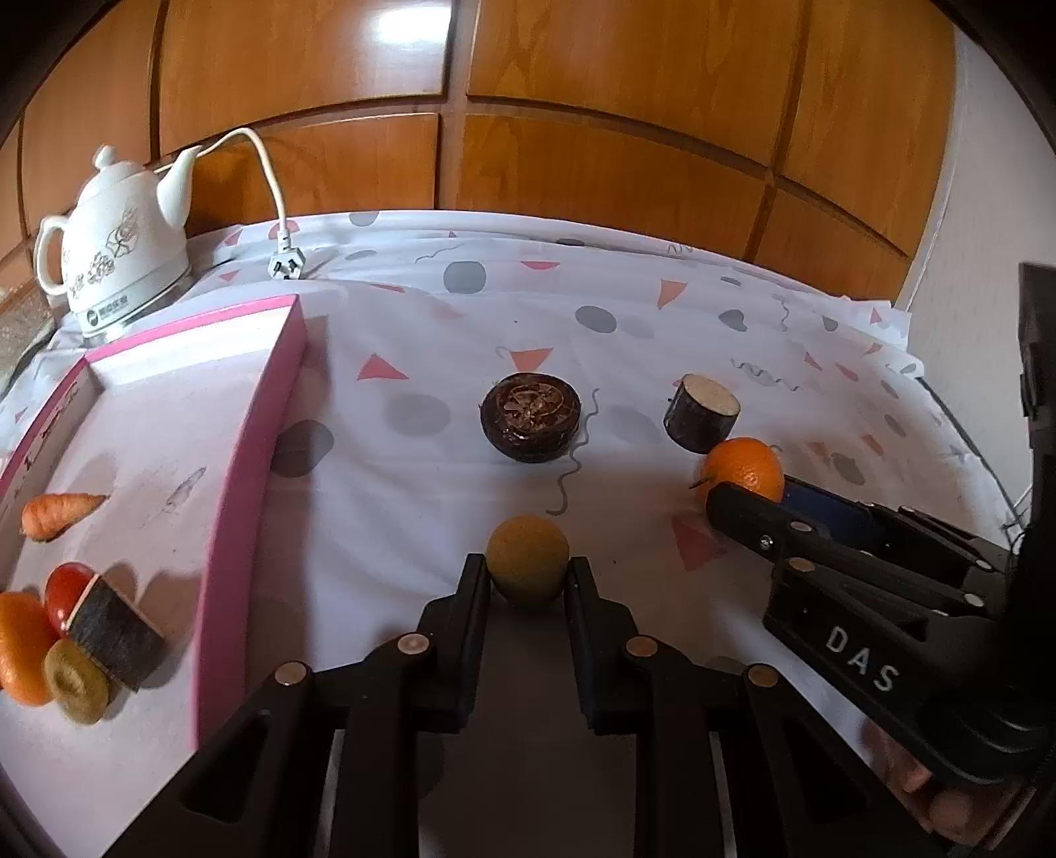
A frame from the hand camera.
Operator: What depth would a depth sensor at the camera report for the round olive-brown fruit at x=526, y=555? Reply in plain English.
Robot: About 10.8 cm.
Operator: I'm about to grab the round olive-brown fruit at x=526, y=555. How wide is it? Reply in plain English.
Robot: About 2.3 cm across.
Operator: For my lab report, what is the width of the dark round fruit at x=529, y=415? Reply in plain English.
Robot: That'd be about 4.0 cm.
